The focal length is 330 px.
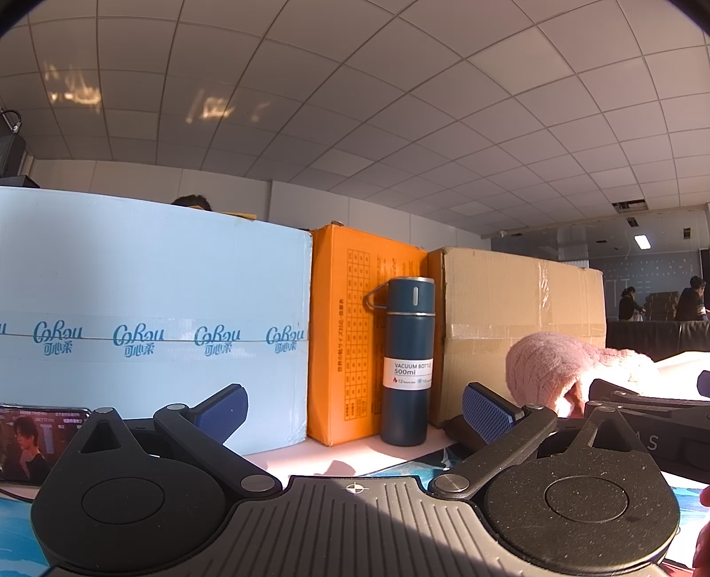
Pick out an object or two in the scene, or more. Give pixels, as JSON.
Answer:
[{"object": "phone", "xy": [26, 439]}]

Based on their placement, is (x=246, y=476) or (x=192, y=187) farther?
(x=192, y=187)

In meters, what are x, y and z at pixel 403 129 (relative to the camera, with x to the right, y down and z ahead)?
(0.430, -1.634, 2.747)

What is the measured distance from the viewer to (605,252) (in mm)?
5152

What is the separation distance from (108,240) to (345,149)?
333.5cm

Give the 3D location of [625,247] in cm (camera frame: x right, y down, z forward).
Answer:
(525.8, -115.7, 483.0)

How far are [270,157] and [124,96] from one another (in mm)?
1796

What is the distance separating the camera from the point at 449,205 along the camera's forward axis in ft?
15.201

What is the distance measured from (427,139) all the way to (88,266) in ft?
10.585

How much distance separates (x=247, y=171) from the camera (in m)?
3.676

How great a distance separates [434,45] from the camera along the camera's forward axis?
1596 millimetres

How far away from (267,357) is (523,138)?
322.4cm

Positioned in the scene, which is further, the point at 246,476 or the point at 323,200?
the point at 323,200

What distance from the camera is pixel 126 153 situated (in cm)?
280.4

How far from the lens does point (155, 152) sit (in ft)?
9.567

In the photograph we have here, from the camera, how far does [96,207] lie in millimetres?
231

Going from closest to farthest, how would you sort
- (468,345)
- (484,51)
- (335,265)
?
(335,265) → (468,345) → (484,51)

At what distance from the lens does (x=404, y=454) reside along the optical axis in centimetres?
37.2
